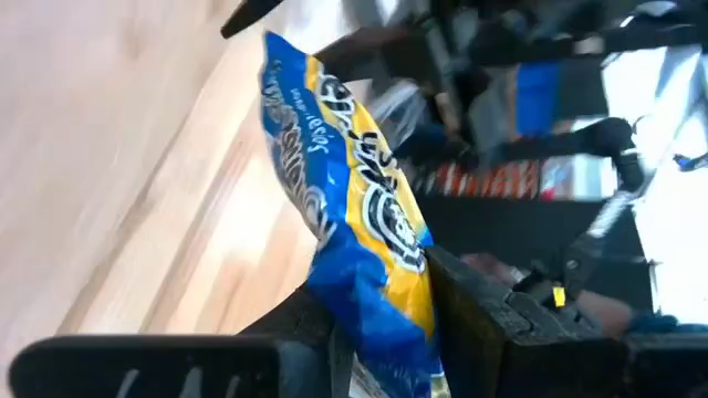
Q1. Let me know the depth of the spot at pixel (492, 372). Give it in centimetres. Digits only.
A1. 6.1

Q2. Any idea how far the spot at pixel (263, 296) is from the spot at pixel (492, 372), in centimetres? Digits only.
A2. 31.9

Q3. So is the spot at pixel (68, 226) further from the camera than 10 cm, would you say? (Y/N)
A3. Y.

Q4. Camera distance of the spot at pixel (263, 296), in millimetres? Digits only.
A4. 352

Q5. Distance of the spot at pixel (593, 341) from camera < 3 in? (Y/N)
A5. Y.

